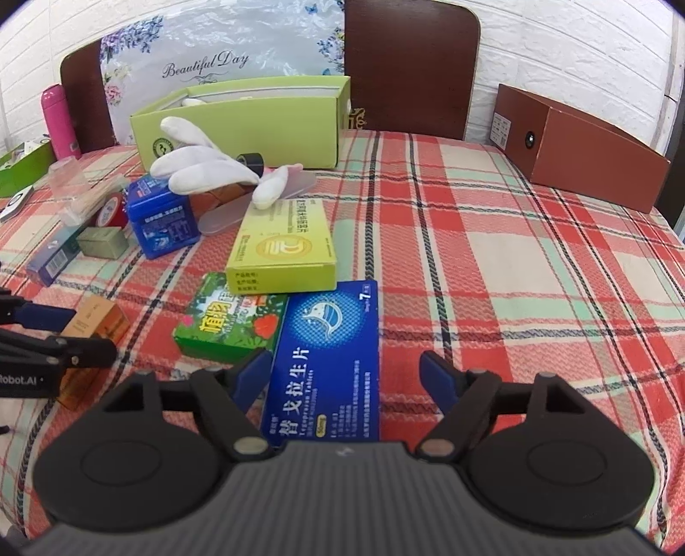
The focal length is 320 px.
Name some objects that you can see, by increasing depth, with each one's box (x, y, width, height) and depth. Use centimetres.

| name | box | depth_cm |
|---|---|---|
| blue medicine box | [262, 281, 117, 166] | 13.8 |
| green box | [173, 272, 114, 91] | 17.3 |
| green box | [226, 199, 111, 95] | 19.8 |
| white bunny ear headband | [150, 117, 153, 92] | 22.4 |
| blue medicine box | [127, 174, 73, 85] | 22.6 |
| small olive green box | [77, 227, 51, 32] | 22.8 |
| light green cardboard box | [131, 75, 219, 95] | 31.4 |
| brown shoe box | [491, 84, 178, 129] | 31.5 |
| brown wooden chair | [61, 0, 419, 152] | 40.9 |

